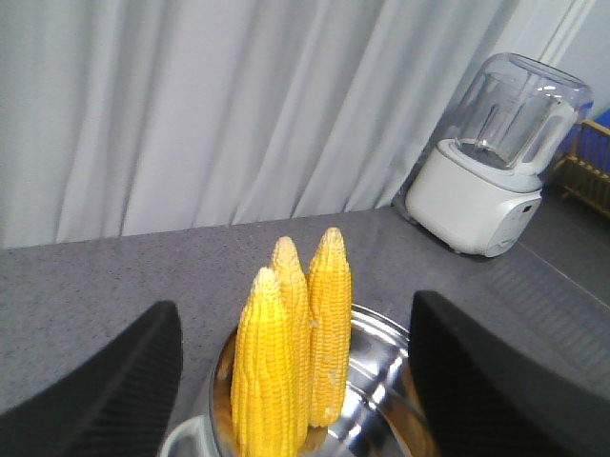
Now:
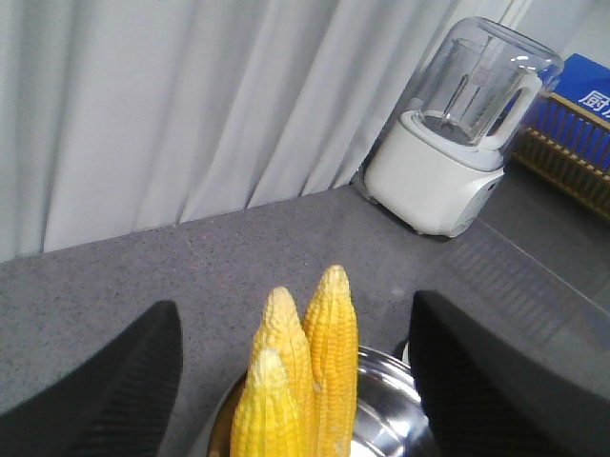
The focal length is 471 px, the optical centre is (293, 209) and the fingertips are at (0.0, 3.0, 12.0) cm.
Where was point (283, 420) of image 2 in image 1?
[274, 317]
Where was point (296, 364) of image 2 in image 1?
[294, 293]
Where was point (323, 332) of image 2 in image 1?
[320, 278]
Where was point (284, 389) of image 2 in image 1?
[276, 297]
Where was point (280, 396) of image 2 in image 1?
[273, 300]
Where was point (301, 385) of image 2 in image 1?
[297, 310]
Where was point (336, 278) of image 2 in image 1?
[333, 236]
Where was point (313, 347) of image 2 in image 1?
[312, 290]
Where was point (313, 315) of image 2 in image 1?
[314, 266]
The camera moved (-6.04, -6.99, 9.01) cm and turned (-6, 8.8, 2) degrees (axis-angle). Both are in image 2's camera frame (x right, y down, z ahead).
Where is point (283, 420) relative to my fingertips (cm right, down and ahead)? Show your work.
Same point in image 1: (274, 317)
Lens distortion: small
Without the rotation = (274, 317) rotated by (6, -8.8, -2) degrees = (204, 269)
Parallax in y = 269 - 420 = -151 px
Pixels from centre = 269 - 209 = 60 px
Depth = (focal length * move down - pixels from centre * move ahead) / parallax = (471 * (-6.99) - 60 * 9.01) / (-151) = (-3292.29 - 540.6) / (-151) = -3832.89 / (-151) = 25.4 cm
Right of the camera = (x - centre x) * depth / focal length = (283 - 293) * 25.4 / 471 = -0.5 cm
Down from the camera = (y - centre y) * depth / focal length = (420 - 209) * 25.4 / 471 = 11.4 cm
From the fingertips = (right, down, depth) - fingertips = (-0.5, 11.4, 25.4) - (0.0, 3.0, 12.0) = (-0.5, 8.4, 13.4) cm
Between the fingers? no
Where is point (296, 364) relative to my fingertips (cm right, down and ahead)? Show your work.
Same point in image 1: (294, 293)
Lens distortion: small
Without the rotation = (294, 293) rotated by (6, -8.8, -2) degrees = (224, 245)
Parallax in y = 245 - 364 = -119 px
Pixels from centre = 245 - 209 = 36 px
Depth = (focal length * move down - pixels from centre * move ahead) / parallax = (471 * (-6.99) - 36 * 9.01) / (-119) = (-3292.29 - 324.36) / (-119) = -3616.65 / (-119) = 30.4 cm
Right of the camera = (x - centre x) * depth / focal length = (296 - 293) * 30.4 / 471 = 0.2 cm
Down from the camera = (y - centre y) * depth / focal length = (364 - 209) * 30.4 / 471 = 10.0 cm
From the fingertips = (right, down, depth) - fingertips = (0.2, 10.0, 30.4) - (0.0, 3.0, 12.0) = (0.2, 7.0, 18.4) cm
Between the fingers? no
